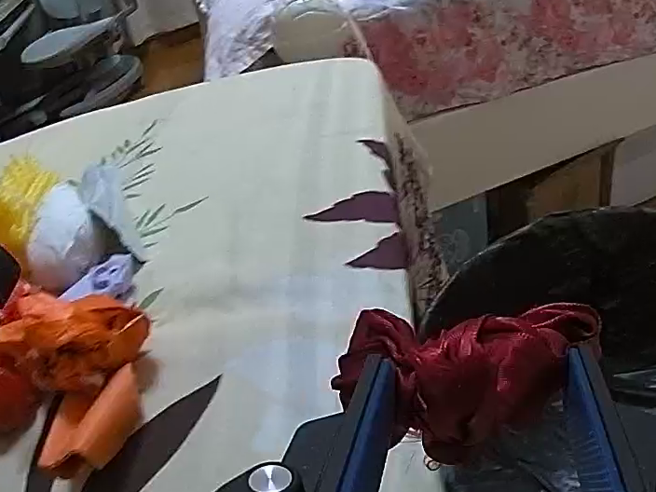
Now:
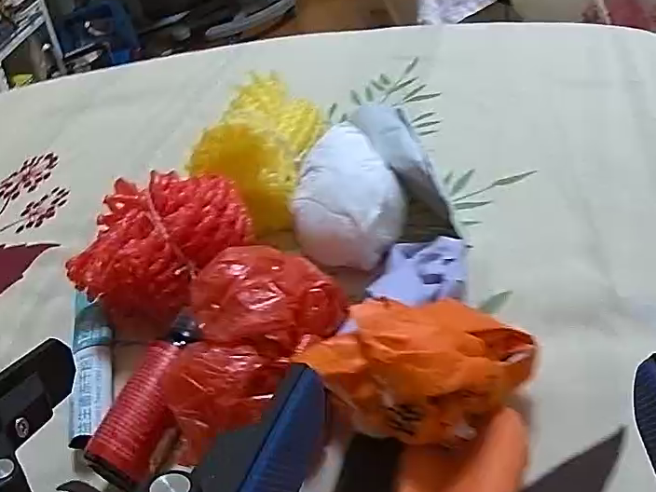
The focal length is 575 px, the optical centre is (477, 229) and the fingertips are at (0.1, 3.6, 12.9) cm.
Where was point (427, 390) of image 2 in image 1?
[51, 345]
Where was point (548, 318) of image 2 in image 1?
[186, 304]
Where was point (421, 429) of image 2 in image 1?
[58, 374]
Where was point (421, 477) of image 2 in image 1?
[69, 412]
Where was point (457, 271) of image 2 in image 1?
[117, 277]
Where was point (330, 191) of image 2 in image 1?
[44, 234]
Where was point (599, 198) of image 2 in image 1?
[250, 209]
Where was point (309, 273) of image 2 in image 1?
[23, 291]
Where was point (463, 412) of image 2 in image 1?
[91, 365]
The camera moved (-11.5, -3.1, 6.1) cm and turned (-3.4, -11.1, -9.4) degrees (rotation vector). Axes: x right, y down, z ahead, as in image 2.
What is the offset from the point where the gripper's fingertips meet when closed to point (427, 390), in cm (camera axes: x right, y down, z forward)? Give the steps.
In image 1: (51, 345)
Lens distortion: too large to triangulate
Estimated depth ≈ 13.7 cm
Right of the camera ≈ -1.2 cm
Down from the camera ≈ 4.0 cm
From the fingertips = (right, down, depth) - fingertips = (-1.2, 4.0, 13.7) - (0.1, 3.6, 12.9) = (-1.3, 0.4, 0.8) cm
Is that point where the fingertips would close? maybe
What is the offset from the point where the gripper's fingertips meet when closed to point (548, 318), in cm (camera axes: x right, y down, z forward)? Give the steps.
In image 1: (186, 304)
Lens distortion: too large to triangulate
Estimated depth ≈ 20.5 cm
Right of the camera = (x - centre x) × depth / focal length = (548 - 477) × 20.5 / 575 = 2.5 cm
Down from the camera = (y - centre y) × depth / focal length = (318 - 229) × 20.5 / 575 = 3.2 cm
From the fingertips = (right, down, depth) - fingertips = (2.5, 3.2, 20.5) - (0.1, 3.6, 12.9) = (2.4, -0.4, 7.6) cm
Is that point where the fingertips would close? no
